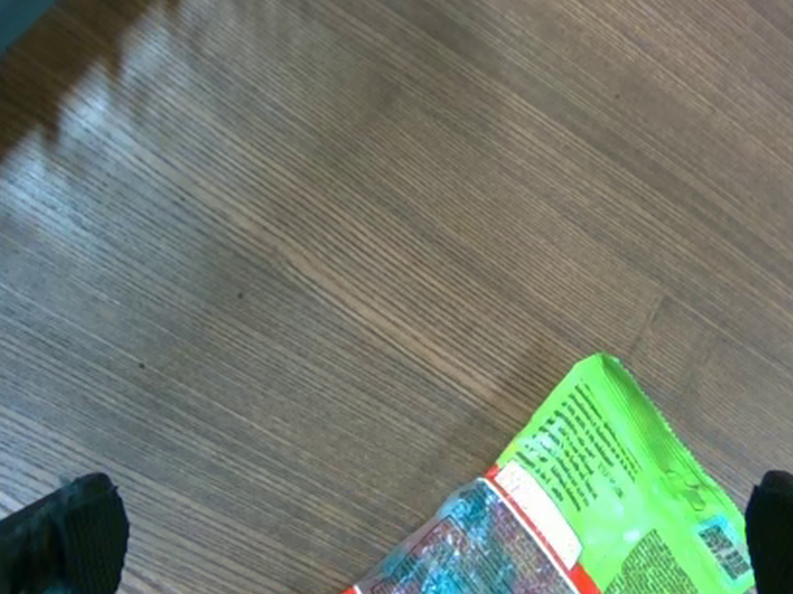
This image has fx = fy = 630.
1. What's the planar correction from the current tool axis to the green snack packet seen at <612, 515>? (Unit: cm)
Right by 7.4 cm, then down by 13.1 cm.
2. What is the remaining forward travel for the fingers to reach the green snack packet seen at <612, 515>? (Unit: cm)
12.5 cm.
